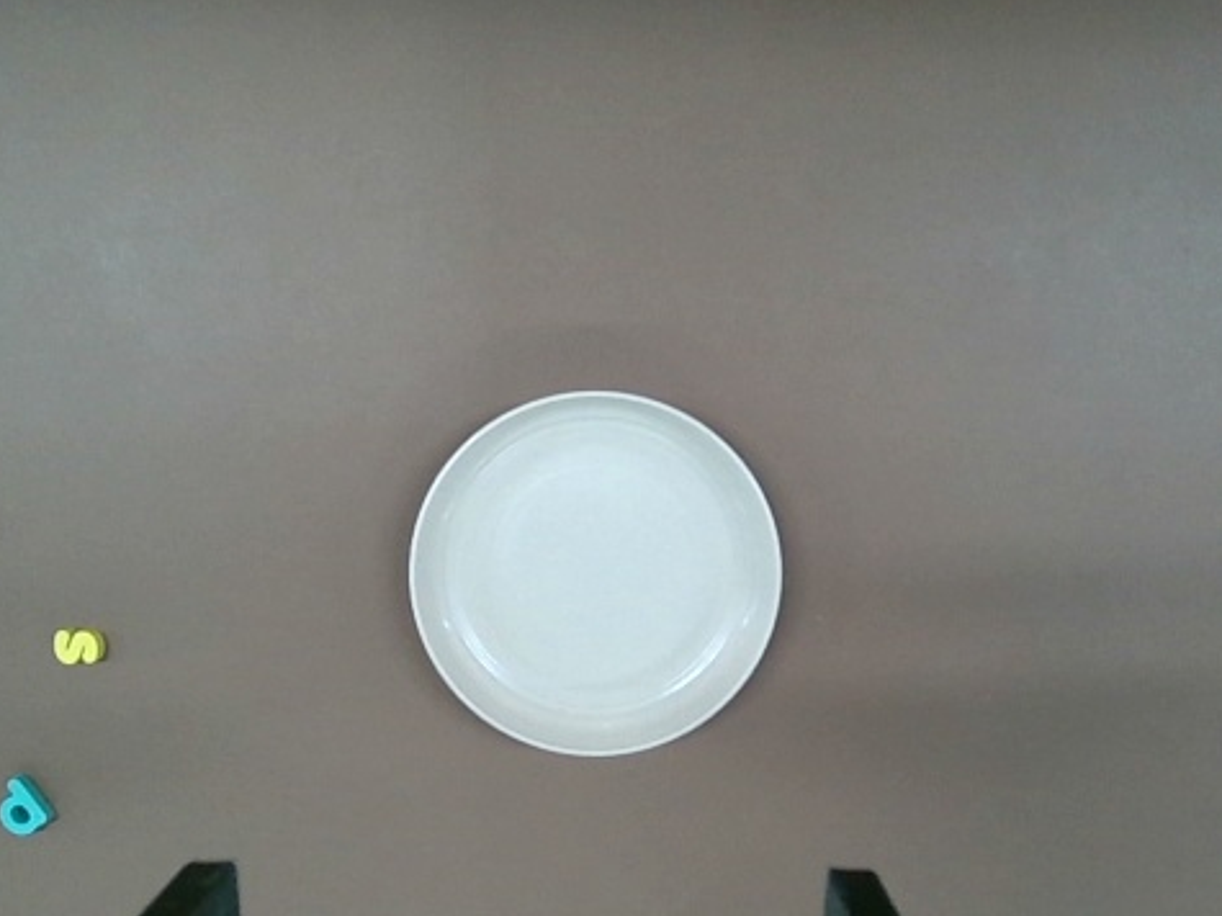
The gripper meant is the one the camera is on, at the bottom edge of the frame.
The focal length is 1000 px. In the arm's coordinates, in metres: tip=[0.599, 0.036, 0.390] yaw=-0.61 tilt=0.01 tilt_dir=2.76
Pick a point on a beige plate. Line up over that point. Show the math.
Beige plate: at (592, 577)
Going straight down, the gripper lands at: (587, 554)
Gap right in the picture: about 0.003 m
Gap up in the picture: about -0.013 m
Picture right, in the arm's axes = (cos(yaw), sin(yaw)) = (cos(-0.61), sin(-0.61)) = (0.820, -0.573)
Picture up, in the arm's axes = (-sin(yaw), cos(yaw)) = (0.573, 0.820)
Move = gap right * picture right + gap up * picture up = 0.003 * (0.820, -0.573) + (-0.013) * (0.573, 0.820) = (-0.005, -0.012) m
New position = tip + move = (0.599, 0.036) + (-0.005, -0.012) = (0.594, 0.024) m
Length of the move = sqrt((-0.005)^2 + (-0.012)^2) = 0.013 m
Lined up already (within 0.02 m)? 0.013 < 0.02, so yes
